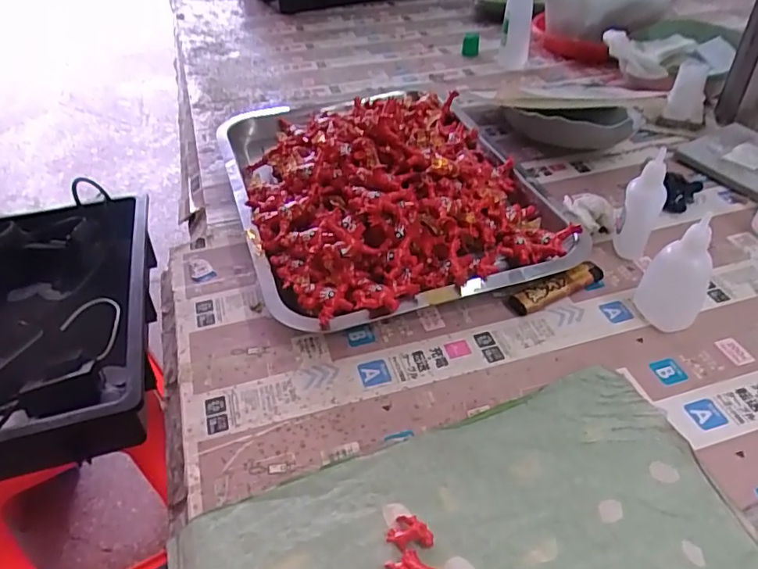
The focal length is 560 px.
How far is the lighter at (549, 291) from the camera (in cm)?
43.2
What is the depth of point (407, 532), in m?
0.288
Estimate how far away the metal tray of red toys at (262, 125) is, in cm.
51.9
